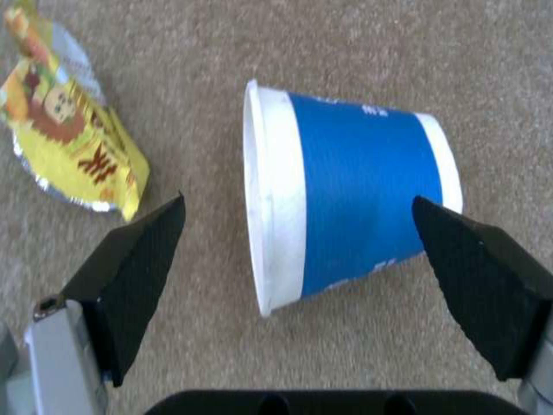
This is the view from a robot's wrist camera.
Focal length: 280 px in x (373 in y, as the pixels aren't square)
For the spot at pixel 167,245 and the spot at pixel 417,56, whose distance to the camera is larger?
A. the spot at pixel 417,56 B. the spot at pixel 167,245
A.

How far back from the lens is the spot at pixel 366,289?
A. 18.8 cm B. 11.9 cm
A.

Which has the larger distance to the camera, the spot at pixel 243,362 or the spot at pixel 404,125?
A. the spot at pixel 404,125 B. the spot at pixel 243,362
B.

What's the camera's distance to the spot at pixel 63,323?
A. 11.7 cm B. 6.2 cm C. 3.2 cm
B.

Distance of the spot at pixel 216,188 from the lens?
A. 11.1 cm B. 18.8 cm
B.

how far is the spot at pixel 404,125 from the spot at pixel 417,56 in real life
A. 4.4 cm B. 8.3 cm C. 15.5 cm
B.

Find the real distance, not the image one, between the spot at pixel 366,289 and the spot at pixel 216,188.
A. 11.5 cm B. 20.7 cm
A.

